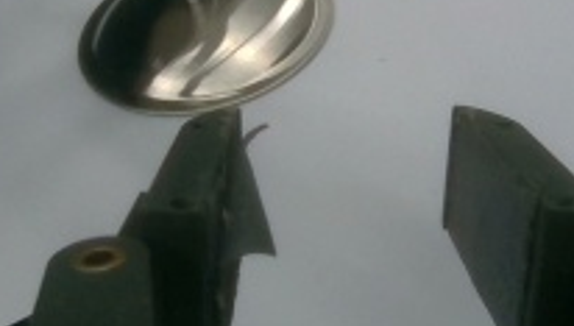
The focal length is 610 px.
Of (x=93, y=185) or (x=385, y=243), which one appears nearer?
(x=385, y=243)

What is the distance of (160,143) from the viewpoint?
293 mm

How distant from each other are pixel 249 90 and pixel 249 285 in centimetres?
10.3

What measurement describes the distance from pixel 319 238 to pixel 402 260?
0.113 ft

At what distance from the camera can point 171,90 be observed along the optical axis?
30.4 cm

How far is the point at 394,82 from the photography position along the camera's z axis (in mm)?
296

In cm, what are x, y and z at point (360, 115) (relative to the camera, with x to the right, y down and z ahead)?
(3.5, -2.3, 28.6)

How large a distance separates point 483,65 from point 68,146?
20.8 centimetres

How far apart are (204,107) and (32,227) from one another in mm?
95

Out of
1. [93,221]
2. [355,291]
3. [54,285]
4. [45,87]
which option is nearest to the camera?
[54,285]

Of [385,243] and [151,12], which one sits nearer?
[385,243]

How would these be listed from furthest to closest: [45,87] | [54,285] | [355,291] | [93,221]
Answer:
[45,87] → [93,221] → [355,291] → [54,285]

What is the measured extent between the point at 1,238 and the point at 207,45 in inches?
5.32

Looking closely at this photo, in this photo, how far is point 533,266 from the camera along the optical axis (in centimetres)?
7.3

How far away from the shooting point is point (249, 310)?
0.235m

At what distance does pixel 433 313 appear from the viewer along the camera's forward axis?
0.223m

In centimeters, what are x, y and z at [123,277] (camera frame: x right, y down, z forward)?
(-1.8, 1.2, 6.7)

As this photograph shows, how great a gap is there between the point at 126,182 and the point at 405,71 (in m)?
0.145

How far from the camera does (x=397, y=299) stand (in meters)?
0.228

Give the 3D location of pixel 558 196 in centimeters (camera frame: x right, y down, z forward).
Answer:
(3.2, 0.4, 7.2)

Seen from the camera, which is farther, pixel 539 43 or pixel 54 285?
pixel 539 43

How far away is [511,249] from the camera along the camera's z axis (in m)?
0.078

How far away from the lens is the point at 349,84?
0.299m
